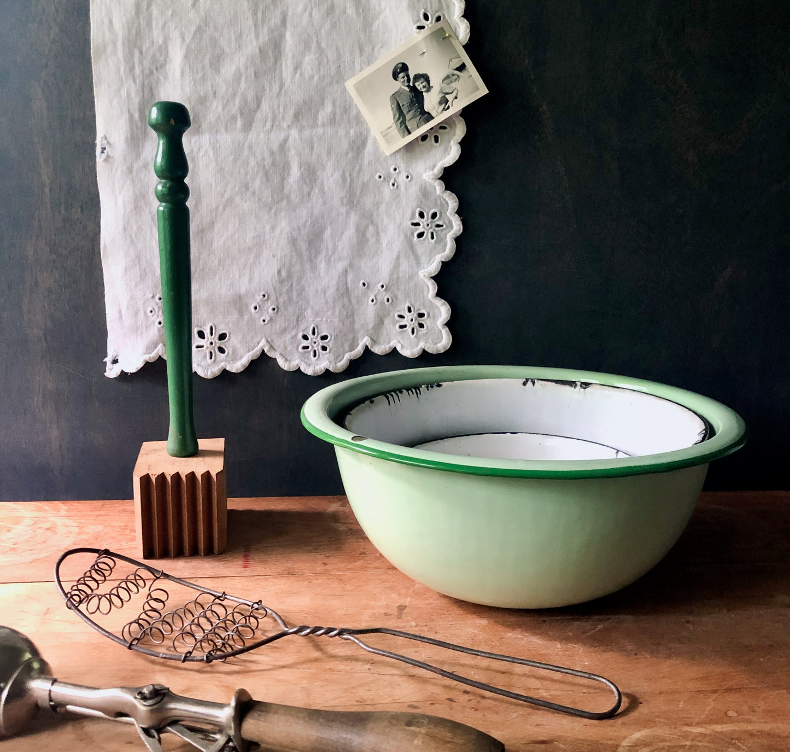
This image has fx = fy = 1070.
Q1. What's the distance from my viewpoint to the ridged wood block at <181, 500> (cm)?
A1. 62.6 cm

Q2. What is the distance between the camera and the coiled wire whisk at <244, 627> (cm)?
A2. 55.2 cm

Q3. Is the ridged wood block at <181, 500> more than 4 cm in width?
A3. Yes

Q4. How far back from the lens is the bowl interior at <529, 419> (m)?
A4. 0.668 m

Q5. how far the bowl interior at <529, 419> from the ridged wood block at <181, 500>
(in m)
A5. 0.219 m

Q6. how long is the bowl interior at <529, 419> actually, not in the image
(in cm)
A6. 22.5 cm

